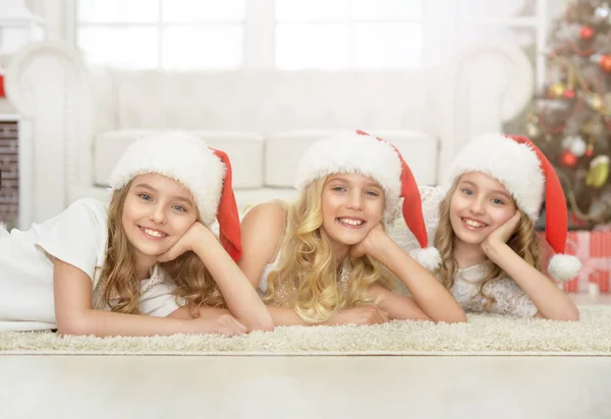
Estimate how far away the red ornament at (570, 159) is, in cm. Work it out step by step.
Edges: (568, 149), (568, 167)
Real size ≈ 7.8 cm
Size in pixels = 167 - 149 = 18 px
Focal length ≈ 680 px
Distance from the camera = focal length · real size / size in pixels = 680 · 7.8 / 18 = 294.7 cm
